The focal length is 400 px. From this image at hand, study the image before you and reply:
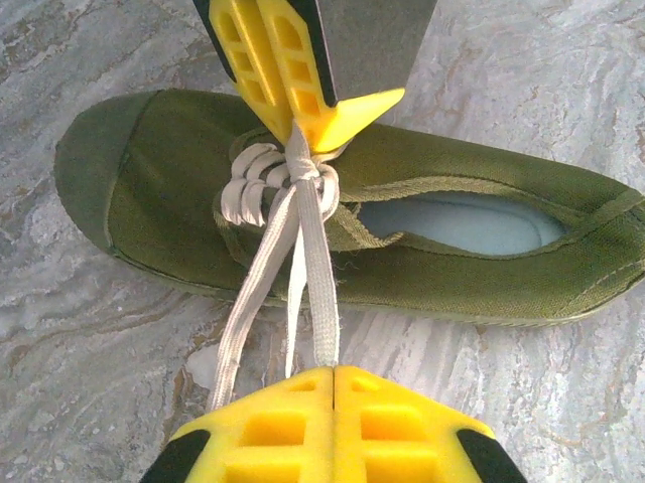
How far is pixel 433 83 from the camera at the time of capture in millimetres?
242

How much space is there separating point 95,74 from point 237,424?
26.8 cm

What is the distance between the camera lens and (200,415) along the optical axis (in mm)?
173

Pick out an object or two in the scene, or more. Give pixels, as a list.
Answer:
- whitish laces (303, 253)

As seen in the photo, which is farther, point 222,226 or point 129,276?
point 129,276

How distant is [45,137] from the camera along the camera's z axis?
233mm

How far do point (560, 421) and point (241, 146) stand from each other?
0.183 meters

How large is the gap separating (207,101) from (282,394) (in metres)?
0.157

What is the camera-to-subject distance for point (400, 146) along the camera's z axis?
0.166 meters

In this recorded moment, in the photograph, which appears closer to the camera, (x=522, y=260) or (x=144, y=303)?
(x=522, y=260)

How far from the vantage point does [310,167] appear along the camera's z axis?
13.2 cm

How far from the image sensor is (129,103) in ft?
0.631

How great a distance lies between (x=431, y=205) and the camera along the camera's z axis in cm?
16.9

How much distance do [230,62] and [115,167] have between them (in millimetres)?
76

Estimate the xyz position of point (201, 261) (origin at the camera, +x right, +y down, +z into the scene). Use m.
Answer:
(-0.054, 0.008, 0.168)

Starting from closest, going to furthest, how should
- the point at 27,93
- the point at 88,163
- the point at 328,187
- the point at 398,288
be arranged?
the point at 328,187
the point at 398,288
the point at 88,163
the point at 27,93

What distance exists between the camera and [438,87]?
0.790 ft

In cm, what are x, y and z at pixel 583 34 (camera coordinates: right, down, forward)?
(16.6, -13.5, 25.5)
